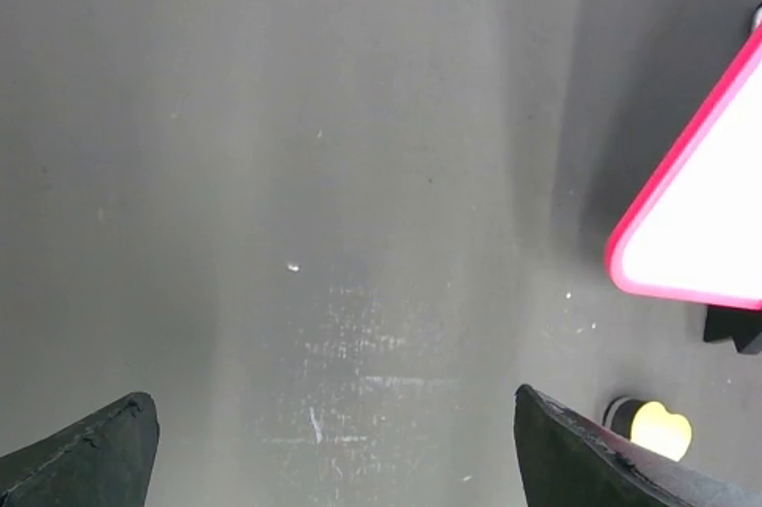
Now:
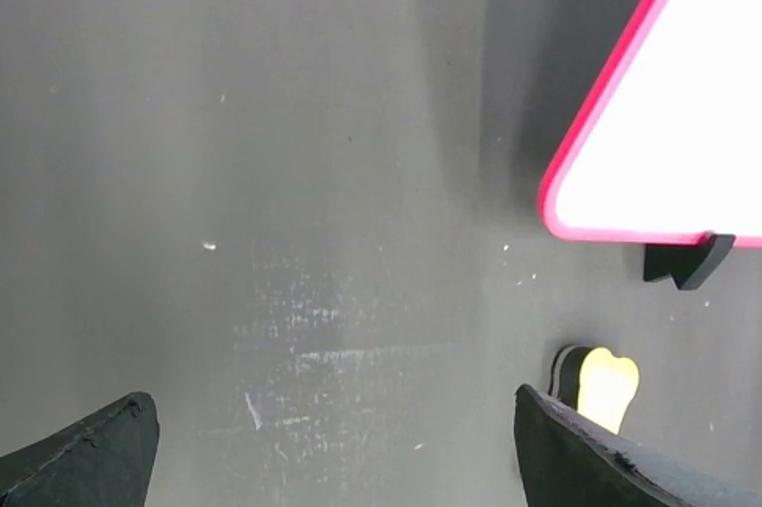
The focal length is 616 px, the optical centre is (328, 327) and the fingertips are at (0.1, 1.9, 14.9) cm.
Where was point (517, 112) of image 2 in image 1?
[593, 167]
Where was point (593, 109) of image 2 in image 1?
[669, 168]
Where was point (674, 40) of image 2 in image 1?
[756, 111]
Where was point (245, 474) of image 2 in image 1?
[302, 485]
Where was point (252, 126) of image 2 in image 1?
[339, 161]
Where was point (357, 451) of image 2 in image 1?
[407, 475]
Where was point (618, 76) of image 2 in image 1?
[696, 140]
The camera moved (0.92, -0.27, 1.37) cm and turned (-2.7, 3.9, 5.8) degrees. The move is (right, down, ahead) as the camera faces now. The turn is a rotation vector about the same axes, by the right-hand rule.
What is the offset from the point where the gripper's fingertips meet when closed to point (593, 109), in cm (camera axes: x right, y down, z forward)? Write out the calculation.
Same point in image 1: (669, 168)
Lens distortion: small
With the camera's turn undone = (669, 168) rotated by (2.7, -3.9, -5.8) degrees = (602, 111)
Shift in x = 602 - 593 = 9 px, too small to triangulate
Estimated depth ≈ 20.2 cm
Right of the camera ≈ 8.8 cm
Down from the camera ≈ -7.3 cm
Offset = (right, down, depth) - fingertips = (8.8, -7.3, 20.2) - (0.1, 1.9, 14.9) = (8.7, -9.2, 5.3) cm
Would the fingertips close on that exact spot? no
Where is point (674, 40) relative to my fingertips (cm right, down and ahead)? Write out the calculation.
Same point in image 1: (756, 111)
Lens distortion: small
With the camera's turn undone = (756, 111) rotated by (2.7, -3.9, -5.8) degrees = (680, 48)
Shift in y = 48 - 40 = 8 px, too small to triangulate
Estimated depth ≈ 19.1 cm
Right of the camera ≈ 10.9 cm
Down from the camera ≈ -9.1 cm
Offset = (right, down, depth) - fingertips = (10.9, -9.1, 19.1) - (0.1, 1.9, 14.9) = (10.8, -11.0, 4.2) cm
Would the fingertips close on that exact spot? no
